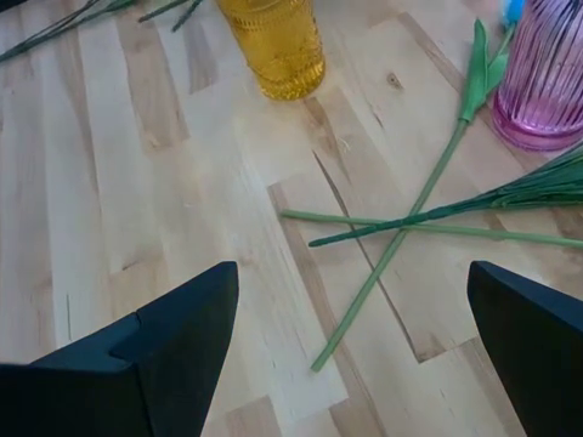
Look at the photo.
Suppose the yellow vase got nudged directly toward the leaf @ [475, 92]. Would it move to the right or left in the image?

Right.

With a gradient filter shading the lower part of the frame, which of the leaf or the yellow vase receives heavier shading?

The leaf.

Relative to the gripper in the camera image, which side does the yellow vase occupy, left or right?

Left.

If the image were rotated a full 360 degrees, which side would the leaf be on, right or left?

Right.

